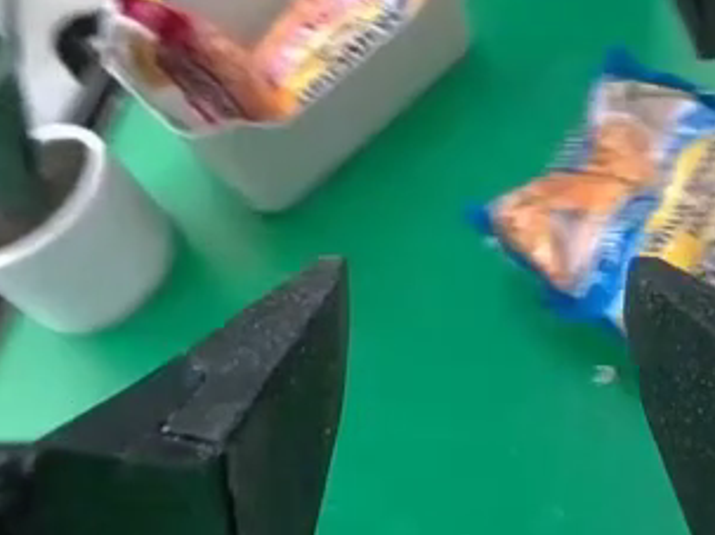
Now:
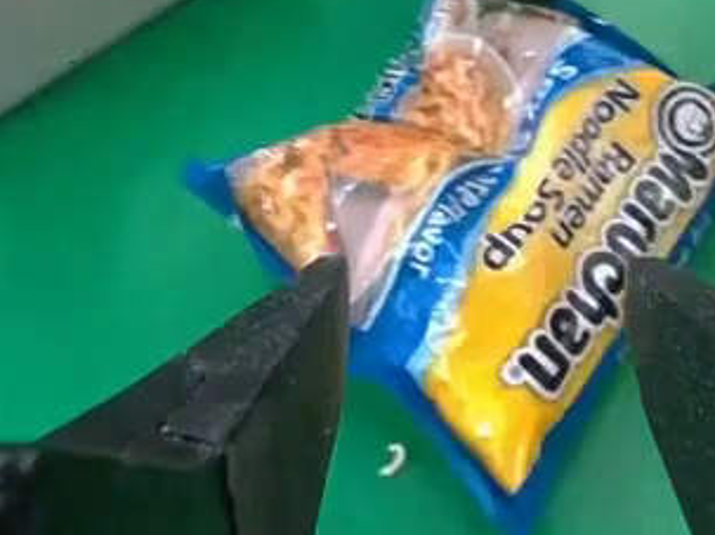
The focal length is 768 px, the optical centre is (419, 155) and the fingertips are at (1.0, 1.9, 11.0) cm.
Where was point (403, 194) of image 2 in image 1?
[592, 216]
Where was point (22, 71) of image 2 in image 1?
[324, 161]
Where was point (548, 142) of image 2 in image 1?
[681, 176]
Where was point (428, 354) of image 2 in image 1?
[620, 303]
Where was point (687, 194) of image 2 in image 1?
out of view
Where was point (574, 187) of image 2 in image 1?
[700, 202]
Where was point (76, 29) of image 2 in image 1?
[354, 130]
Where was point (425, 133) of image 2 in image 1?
[602, 177]
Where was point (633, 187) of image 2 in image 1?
out of view
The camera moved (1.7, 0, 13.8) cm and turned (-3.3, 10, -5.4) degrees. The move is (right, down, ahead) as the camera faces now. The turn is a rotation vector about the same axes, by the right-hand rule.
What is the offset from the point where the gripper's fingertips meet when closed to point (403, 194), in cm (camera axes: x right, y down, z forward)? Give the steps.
Match in image 1: (592, 216)
Lens distortion: small
With the camera's turn undone = (592, 216) rotated by (3.3, -10, 5.4) degrees = (451, 180)
Parallax in x = 451 − 403 = 48 px
Pixels from centre = 451 − 419 = 32 px
Depth = (focal length × move right − pixels from centre × move ahead) / parallax = (768 × 1.7 − 32 × 13.8) / 48 = (1305.6 − 441.6) / 48 = 864 / 48 = 18.0 cm
Right of the camera = (x − centre x) × depth / focal length = (403 − 419) × 18.0 / 768 = -0.4 cm
Down from the camera = (y − centre y) × depth / focal length = (194 − 155) × 18.0 / 768 = 0.9 cm
Offset = (right, down, depth) − fingertips = (-0.4, 0.9, 18.0) − (1.0, 1.9, 11.0) = (-1.4, -1.0, 7.0) cm
Between the fingers? no
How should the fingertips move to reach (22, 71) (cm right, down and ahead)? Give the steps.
Match in image 1: (324, 161)
Lens distortion: small
With the camera's turn undone = (324, 161) rotated by (3.3, -10, 5.4) degrees = (185, 100)
Parallax in x = 185 − 22 = 163 px
Pixels from centre = 185 − 419 = -234 px
Depth = (focal length × move right − pixels from centre × move ahead) / parallax = (768 × 1.7 − (-234) × 13.8) / 163 = (1305.6 − (-3229.2)) / 163 = 4534.8 / 163 = 27.8 cm
Right of the camera ≈ -14.5 cm
Down from the camera ≈ -3.1 cm
Offset = (right, down, depth) − fingertips = (-14.5, -3.1, 27.8) − (1.0, 1.9, 11.0) = (-15.5, -5.0, 16.8) cm
Between the fingers? no
